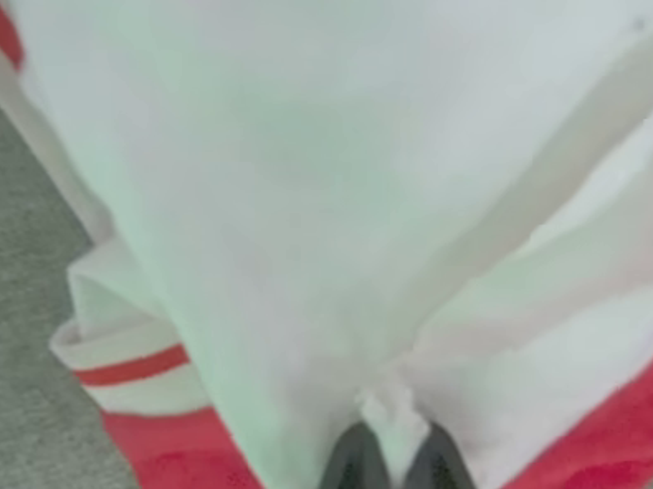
Q1. Can you tell how far the spot at pixel x=397, y=187 is from the camera?
A1. 12.5 cm

Q2. quick q: the spot at pixel x=501, y=185 under 6.2 cm from the cam?
A2. no

Q3. Between the spot at pixel x=440, y=245 and the spot at pixel x=397, y=187, how far is it?
A3. 1.1 cm

Q4. Checking: how far is the spot at pixel x=440, y=245 from my camera right now?
A4. 12.6 cm

Q5. the camera and the spot at pixel x=470, y=180 more than 8 cm apart?
A5. yes

Q6. How far do you reckon the spot at pixel x=113, y=375 is from the spot at pixel x=139, y=430?
A6. 1.2 cm

